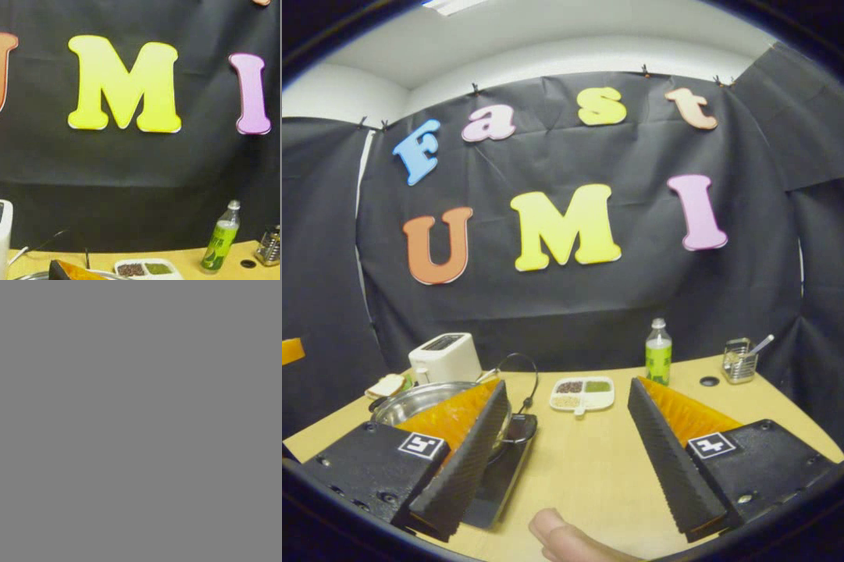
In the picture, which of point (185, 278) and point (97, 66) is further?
point (97, 66)

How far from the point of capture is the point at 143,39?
849 millimetres

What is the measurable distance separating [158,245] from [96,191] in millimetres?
285

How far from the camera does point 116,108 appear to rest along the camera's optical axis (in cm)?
82.3

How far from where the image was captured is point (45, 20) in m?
0.725

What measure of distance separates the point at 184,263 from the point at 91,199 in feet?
1.087

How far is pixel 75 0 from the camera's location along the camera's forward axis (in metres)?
0.757

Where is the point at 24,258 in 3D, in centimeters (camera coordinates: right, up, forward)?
(-24.5, -32.1, 62.6)

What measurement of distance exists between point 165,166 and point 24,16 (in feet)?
1.977

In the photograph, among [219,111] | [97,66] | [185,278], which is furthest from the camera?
[219,111]

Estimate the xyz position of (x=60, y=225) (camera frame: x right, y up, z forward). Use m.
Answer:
(-0.202, -0.267, 0.773)

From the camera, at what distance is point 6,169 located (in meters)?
0.711

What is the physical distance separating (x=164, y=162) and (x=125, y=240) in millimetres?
271

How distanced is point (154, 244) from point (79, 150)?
0.397 metres

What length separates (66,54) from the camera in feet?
2.486

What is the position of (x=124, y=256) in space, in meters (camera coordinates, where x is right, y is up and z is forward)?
(-0.014, -0.342, 0.754)

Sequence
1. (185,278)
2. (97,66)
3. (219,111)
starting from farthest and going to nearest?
(219,111), (97,66), (185,278)

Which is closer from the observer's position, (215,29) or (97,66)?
(97,66)

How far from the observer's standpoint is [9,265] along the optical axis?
56.5cm

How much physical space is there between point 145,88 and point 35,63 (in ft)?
1.040

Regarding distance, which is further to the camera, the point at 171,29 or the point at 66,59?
the point at 171,29

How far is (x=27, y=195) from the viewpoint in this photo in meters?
0.735

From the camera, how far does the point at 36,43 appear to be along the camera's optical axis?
72.0cm
